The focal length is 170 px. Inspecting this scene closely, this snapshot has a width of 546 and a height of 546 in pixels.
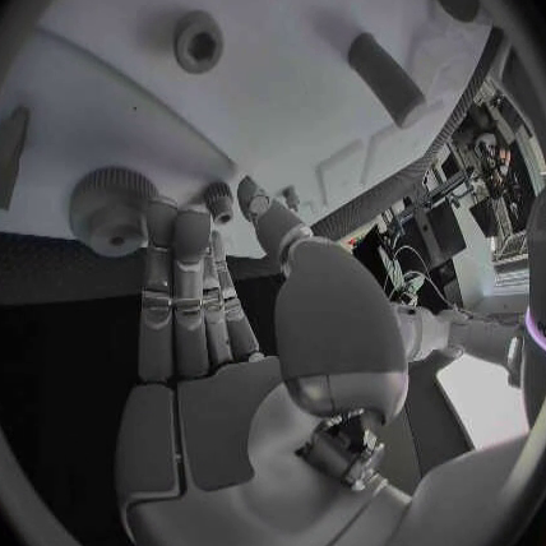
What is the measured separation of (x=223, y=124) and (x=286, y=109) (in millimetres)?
33

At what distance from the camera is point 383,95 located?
4.7 centimetres

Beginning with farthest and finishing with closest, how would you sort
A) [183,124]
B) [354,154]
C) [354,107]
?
[354,154] > [354,107] > [183,124]

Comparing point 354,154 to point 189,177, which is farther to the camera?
point 354,154

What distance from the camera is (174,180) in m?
0.090

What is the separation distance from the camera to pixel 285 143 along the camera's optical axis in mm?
98

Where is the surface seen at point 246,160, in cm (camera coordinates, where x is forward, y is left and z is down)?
(9.3, 1.5, -5.4)

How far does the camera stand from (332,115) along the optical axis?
0.289ft

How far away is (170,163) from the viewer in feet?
0.258

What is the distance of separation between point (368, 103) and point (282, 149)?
0.068 meters

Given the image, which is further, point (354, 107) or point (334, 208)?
point (334, 208)

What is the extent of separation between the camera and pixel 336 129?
4.10 inches

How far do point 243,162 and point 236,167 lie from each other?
0.058ft

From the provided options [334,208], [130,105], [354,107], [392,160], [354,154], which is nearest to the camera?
[130,105]

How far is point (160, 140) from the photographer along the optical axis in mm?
63

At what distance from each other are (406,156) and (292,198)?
21.0 centimetres

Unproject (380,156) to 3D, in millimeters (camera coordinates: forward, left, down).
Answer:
(166, -133, -111)

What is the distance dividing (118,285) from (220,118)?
0.218m

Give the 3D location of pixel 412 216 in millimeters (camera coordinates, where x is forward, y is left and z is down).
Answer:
(963, -996, -304)

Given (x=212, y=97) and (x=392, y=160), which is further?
(x=392, y=160)

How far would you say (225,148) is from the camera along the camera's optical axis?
0.076m

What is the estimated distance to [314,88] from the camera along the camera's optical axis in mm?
65

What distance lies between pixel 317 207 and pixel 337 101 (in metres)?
0.169
